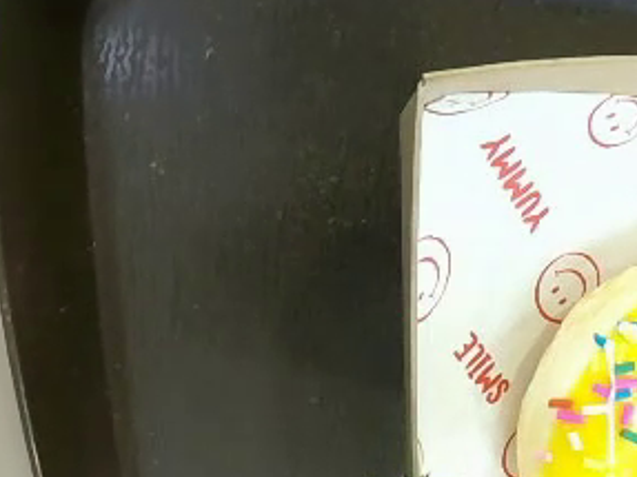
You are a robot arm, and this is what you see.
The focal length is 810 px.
Please tell me the depth of pixel (52,7) as seen from the camera. Round it. Spell it out.
Answer:
Nineteen centimetres.
Is pixel (298,1) nearer to the camera than pixel (462,280), or the other way round?
Answer:
Pixel (462,280).
Along the viewing direction, how far away is pixel (38,196)? Round it. Spell it out.
Answer:
Twenty centimetres.
What is the true 3D distance from pixel (298,1) to pixel (544,145)? Round it. Spell it out.
Answer:
Eight centimetres.
How long would a straight line from pixel (462,280) to pixel (52,7) be? Round it. Spell it out.
Answer:
Twelve centimetres.
how far between pixel (38,196) and pixel (18,129)
Round it. Spell it out.
Answer:
Two centimetres.
i need the depth for pixel (18,129)
Round it. Spell it out.
Answer:
Nineteen centimetres.
